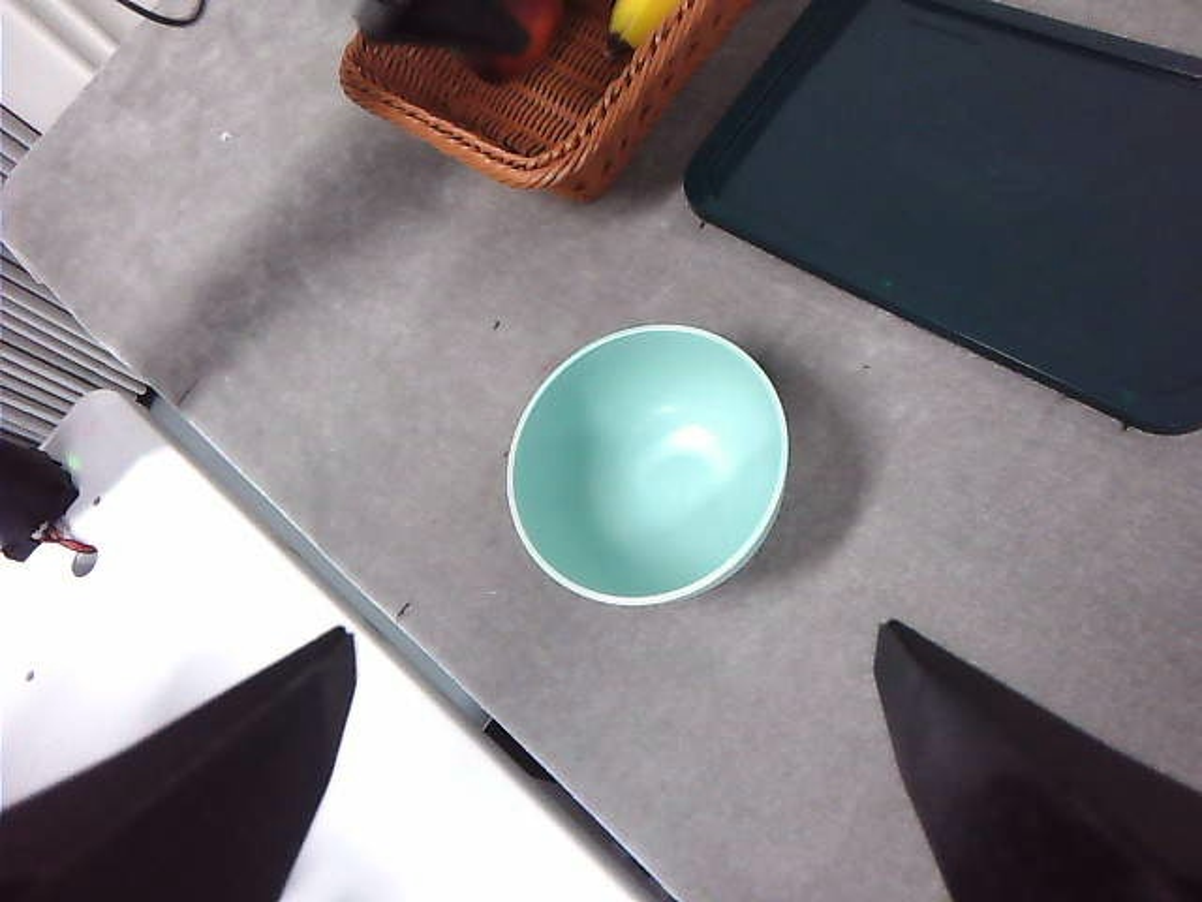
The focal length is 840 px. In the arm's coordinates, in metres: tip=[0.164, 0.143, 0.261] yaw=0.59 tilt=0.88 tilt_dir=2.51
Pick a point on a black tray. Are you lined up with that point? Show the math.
Black tray: pixel (979, 164)
Spot straight below the gripper: (847, 777)
Gap right in the picture ≈ 0.088 m
Gap up in the picture ≈ 0.264 m
Picture right, in the arm's axes = (cos(yaw), sin(yaw)) = (cos(0.59), sin(0.59)) = (0.831, 0.556)
Picture up, in the arm's axes = (-sin(yaw), cos(yaw)) = (-0.556, 0.831)
Move = gap right · picture right + gap up · picture up = 0.088 · (0.831, 0.556) + 0.264 · (-0.556, 0.831) = (-0.074, 0.268) m
New position = tip + move = (0.164, 0.143) + (-0.074, 0.268) = (0.090, 0.411) m
Distance to move = √((-0.074)² + 0.268²) = 0.278 m
Lined up (within 0.02 m)? 0.278 ≥ 0.02, so no
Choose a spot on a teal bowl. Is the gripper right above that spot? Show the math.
Teal bowl: pixel (648, 455)
Spot straight below the gripper: (847, 777)
Gap right in the picture ≈ -0.075 m
Gap up in the picture ≈ 0.140 m
Picture right, in the arm's axes = (cos(yaw), sin(yaw)) = (cos(0.59), sin(0.59)) = (0.831, 0.556)
Picture up, in the arm's axes = (-sin(yaw), cos(yaw)) = (-0.556, 0.831)
Move = gap right · picture right + gap up · picture up = -0.075 · (0.831, 0.556) + 0.140 · (-0.556, 0.831) = (-0.140, 0.075) m
New position = tip + move = (0.164, 0.143) + (-0.140, 0.075) = (0.024, 0.218) m
Distance to move = √((-0.140)² + 0.075²) = 0.159 m
Lined up (within 0.02 m)? 0.159 ≥ 0.02, so no
